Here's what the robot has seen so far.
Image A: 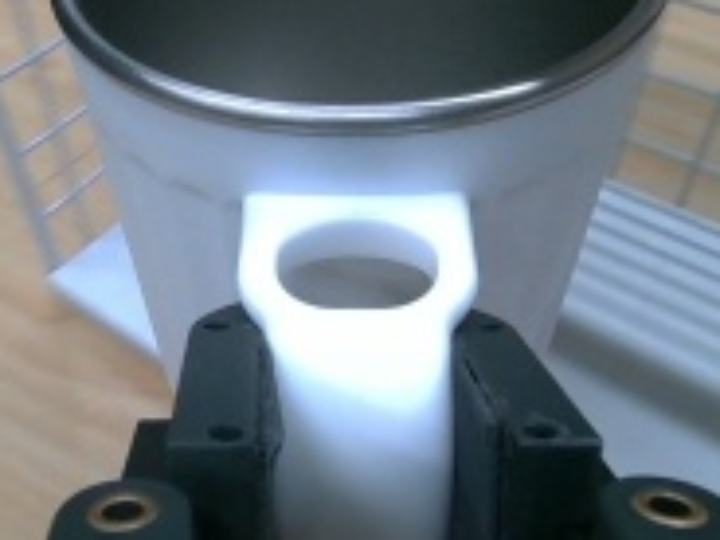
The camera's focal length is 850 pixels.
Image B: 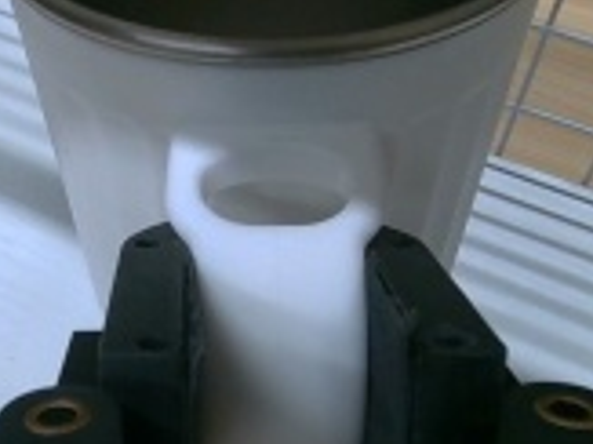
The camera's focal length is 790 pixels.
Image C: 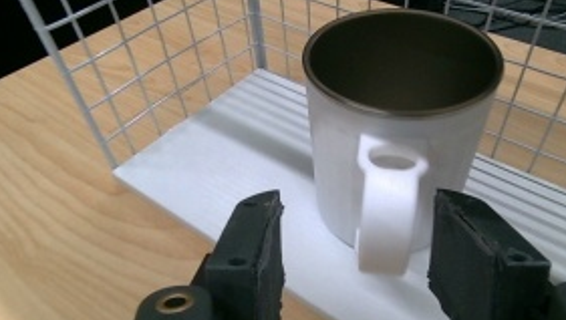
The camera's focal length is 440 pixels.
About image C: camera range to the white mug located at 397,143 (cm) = 17.2
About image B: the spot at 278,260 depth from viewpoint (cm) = 8.6
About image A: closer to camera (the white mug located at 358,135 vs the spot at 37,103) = white mug located at 358,135
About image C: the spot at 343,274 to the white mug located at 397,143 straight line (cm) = 9.1
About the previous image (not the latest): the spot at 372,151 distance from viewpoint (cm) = 9.5
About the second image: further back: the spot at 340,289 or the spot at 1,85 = spot at 1,85
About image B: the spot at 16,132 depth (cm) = 23.1
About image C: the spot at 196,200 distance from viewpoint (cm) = 28.1
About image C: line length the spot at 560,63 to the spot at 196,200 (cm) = 33.8
